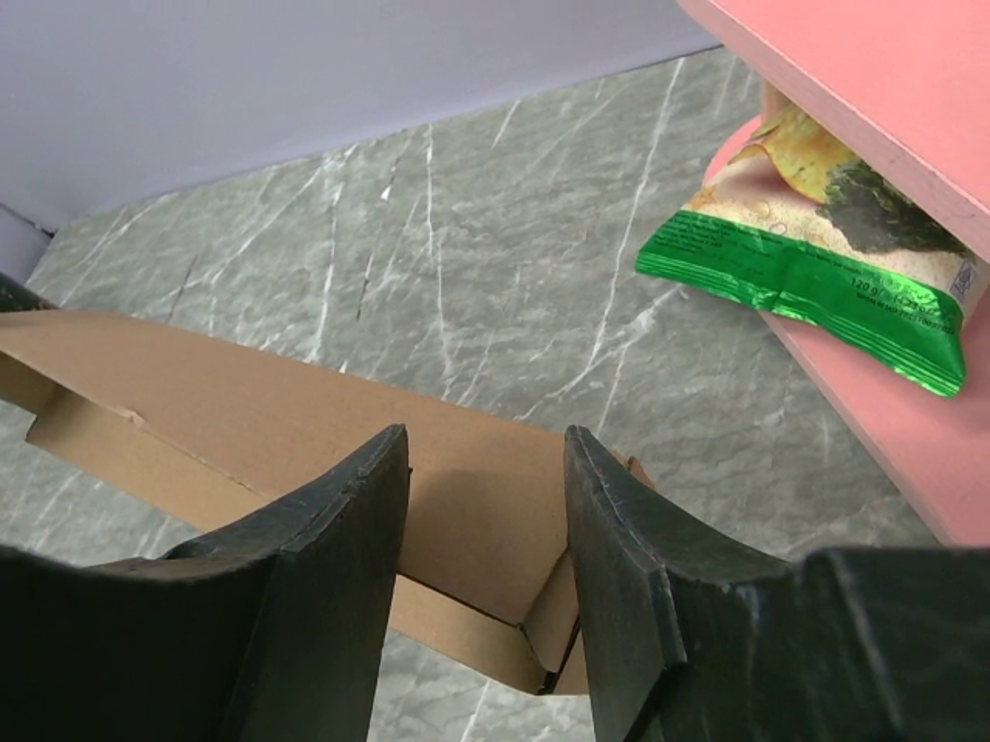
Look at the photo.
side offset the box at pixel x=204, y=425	3.4 in left
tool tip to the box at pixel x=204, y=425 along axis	0.9 in
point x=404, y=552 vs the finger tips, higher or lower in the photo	lower
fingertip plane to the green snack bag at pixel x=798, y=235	6.0 in
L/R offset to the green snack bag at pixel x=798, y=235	5.6 in right
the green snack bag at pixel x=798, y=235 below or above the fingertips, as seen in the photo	above
